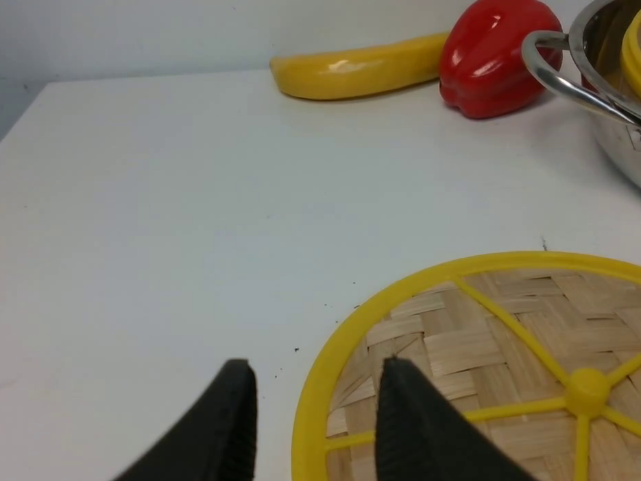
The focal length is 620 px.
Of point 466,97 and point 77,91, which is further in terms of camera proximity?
point 77,91

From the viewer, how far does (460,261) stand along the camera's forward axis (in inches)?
12.79

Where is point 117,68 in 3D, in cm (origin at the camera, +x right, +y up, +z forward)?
(-18.1, 15.3, 55.2)

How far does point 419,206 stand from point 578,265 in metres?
0.102

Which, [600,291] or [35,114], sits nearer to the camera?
[600,291]

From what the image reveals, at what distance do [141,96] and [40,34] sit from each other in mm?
105

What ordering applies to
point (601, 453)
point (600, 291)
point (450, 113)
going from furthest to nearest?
1. point (450, 113)
2. point (600, 291)
3. point (601, 453)

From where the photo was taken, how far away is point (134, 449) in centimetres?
26.2

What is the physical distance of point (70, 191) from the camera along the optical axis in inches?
16.51

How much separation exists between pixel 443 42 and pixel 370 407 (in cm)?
32.4

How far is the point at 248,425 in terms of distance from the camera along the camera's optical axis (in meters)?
0.101

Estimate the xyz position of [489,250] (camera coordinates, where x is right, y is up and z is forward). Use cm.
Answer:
(9.4, -0.6, 34.7)

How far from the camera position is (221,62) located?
0.546 metres

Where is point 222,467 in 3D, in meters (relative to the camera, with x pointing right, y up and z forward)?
(-0.012, -0.029, 0.078)

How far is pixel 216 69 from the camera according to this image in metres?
0.551

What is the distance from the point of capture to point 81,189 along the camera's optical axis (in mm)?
420

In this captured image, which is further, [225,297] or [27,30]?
[27,30]

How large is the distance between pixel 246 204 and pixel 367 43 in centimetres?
21.7

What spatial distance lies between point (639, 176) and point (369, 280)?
0.159m

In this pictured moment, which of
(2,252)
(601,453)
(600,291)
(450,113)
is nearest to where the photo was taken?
(601,453)

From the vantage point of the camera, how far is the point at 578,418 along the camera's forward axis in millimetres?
240

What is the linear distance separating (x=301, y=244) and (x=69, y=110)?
0.886ft

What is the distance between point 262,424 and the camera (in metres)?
0.267
